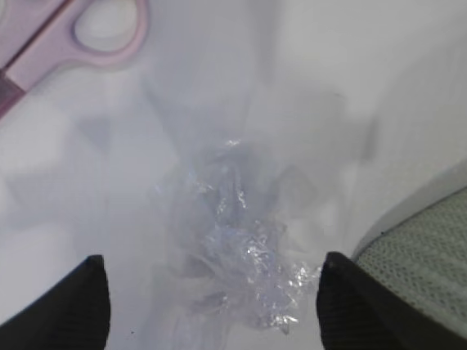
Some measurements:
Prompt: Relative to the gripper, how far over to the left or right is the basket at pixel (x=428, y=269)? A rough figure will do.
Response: The left/right gap between the gripper fingers and the basket at pixel (x=428, y=269) measures 4 inches to the right.

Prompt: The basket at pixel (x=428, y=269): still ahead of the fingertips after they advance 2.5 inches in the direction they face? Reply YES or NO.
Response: NO

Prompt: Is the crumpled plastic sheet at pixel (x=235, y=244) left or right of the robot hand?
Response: With respect to the fingers, the crumpled plastic sheet at pixel (x=235, y=244) is located on the right.

